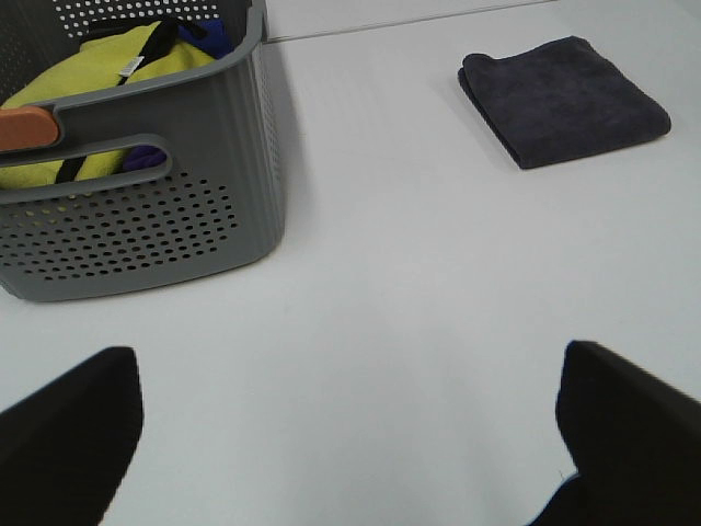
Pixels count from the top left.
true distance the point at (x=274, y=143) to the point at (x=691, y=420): 41.0 cm.
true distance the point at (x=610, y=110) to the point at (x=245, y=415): 42.5 cm.
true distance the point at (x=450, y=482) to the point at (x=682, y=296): 22.6 cm.
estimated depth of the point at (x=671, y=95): 55.3 cm.
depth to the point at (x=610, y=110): 51.5 cm.
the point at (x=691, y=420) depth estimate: 8.5 cm.
